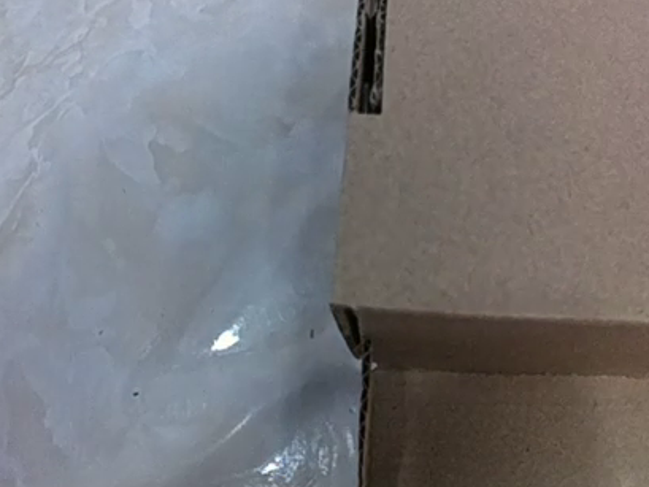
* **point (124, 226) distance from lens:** 14.1 centimeters
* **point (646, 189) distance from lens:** 7.8 centimeters
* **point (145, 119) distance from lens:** 15.3 centimeters
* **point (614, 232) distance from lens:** 7.6 centimeters
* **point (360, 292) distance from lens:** 7.8 centimeters
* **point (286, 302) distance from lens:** 13.0 centimeters
